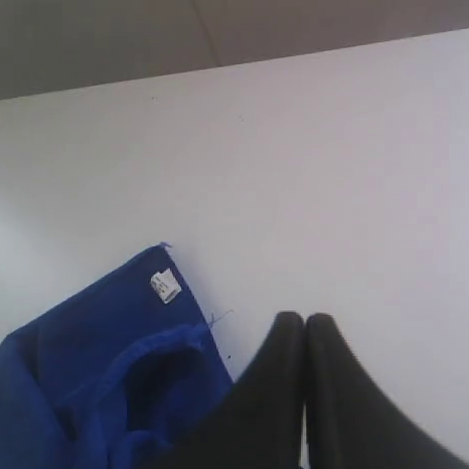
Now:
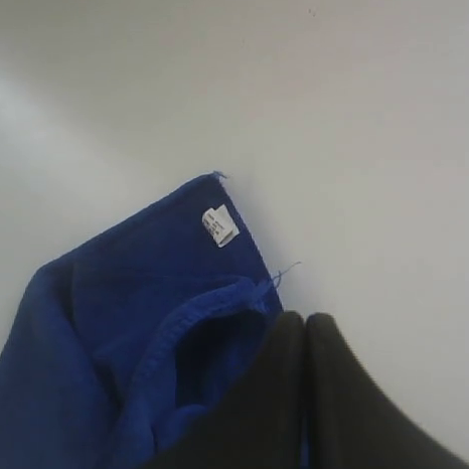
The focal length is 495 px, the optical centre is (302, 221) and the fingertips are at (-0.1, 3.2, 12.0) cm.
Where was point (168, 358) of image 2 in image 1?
[120, 385]
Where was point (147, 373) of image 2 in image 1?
[102, 395]
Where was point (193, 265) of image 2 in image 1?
[142, 319]
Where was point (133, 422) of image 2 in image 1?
[89, 439]
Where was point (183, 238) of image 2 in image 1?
[133, 298]
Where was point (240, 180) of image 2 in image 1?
[182, 251]
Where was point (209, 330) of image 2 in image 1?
[154, 367]
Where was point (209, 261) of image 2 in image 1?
[156, 315]
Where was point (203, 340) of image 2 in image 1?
[150, 377]
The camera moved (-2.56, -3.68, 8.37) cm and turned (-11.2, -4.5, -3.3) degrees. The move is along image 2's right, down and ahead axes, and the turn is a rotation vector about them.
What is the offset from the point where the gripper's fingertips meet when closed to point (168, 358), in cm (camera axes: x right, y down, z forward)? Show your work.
In image 1: (120, 385)
Lens distortion: small
With the camera's turn undone = (120, 385) rotated by (11.2, 4.5, 3.3) degrees = (164, 271)
Disparity in y = 271 - 358 = -87 px
Pixels from centre = 271 - 221 = 50 px
Depth = (focal length × move down - pixels from centre × move ahead) / disparity = (495 × (-3.68) - 50 × 8.37) / (-87) = (-1821.6 - 418.5) / (-87) = -2240.1 / (-87) = 25.7 cm
Right of the camera = (x - centre x) × depth / focal length = (168 - 302) × 25.7 / 495 = -7.0 cm
Down from the camera = (y - centre y) × depth / focal length = (358 - 221) × 25.7 / 495 = 7.1 cm
From the fingertips = (right, down, depth) - fingertips = (-7.0, 7.1, 25.7) - (-0.1, 3.2, 12.0) = (-6.9, 3.9, 13.7) cm
Between the fingers? no
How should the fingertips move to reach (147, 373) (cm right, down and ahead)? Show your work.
In image 1: (102, 395)
Lens distortion: small
With the camera's turn undone = (102, 395) rotated by (11.2, 4.5, 3.3) degrees = (147, 279)
Disparity in y = 279 - 373 = -94 px
Pixels from centre = 279 - 221 = 58 px
Depth = (focal length × move down - pixels from centre × move ahead) / disparity = (495 × (-3.68) - 58 × 8.37) / (-94) = (-1821.6 - 485.46) / (-94) = -2307.06 / (-94) = 24.5 cm
Right of the camera = (x - centre x) × depth / focal length = (147 - 302) × 24.5 / 495 = -7.7 cm
Down from the camera = (y - centre y) × depth / focal length = (373 - 221) × 24.5 / 495 = 7.5 cm
From the fingertips = (right, down, depth) - fingertips = (-7.7, 7.5, 24.5) - (-0.1, 3.2, 12.0) = (-7.6, 4.3, 12.5) cm
Between the fingers? no
